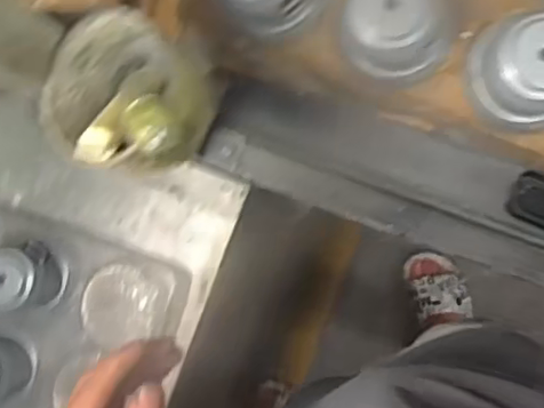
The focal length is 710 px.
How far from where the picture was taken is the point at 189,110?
429 millimetres

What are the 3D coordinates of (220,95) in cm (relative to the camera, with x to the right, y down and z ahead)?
(-5.5, -11.5, 74.9)

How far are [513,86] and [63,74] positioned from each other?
0.305 meters

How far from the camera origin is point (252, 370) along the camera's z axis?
1.500 metres

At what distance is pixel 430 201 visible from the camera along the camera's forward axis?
736 mm

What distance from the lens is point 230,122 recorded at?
766 mm

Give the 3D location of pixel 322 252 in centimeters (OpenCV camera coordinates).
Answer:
(11.2, 10.5, 155.1)

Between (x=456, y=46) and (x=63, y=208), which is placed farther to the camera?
(x=63, y=208)

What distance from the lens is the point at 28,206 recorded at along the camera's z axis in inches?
34.79

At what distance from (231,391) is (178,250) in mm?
728

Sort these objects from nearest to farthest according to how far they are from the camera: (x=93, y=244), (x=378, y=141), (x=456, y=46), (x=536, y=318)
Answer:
(x=456, y=46) < (x=378, y=141) < (x=93, y=244) < (x=536, y=318)

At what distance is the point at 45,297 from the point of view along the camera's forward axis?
81.2 centimetres

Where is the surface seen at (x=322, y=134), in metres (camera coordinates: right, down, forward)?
(0.053, -0.072, 0.733)

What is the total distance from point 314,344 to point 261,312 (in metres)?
0.163

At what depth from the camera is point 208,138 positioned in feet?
2.523

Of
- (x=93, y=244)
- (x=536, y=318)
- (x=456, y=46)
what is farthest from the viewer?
(x=536, y=318)

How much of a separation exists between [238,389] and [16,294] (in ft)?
2.663

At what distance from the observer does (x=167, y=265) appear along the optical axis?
81.7 cm

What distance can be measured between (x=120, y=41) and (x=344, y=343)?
1260 mm

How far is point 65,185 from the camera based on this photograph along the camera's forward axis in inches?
34.71

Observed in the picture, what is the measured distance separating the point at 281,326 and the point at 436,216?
0.839 m

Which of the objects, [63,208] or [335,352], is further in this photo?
[335,352]

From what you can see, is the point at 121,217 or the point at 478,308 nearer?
the point at 121,217
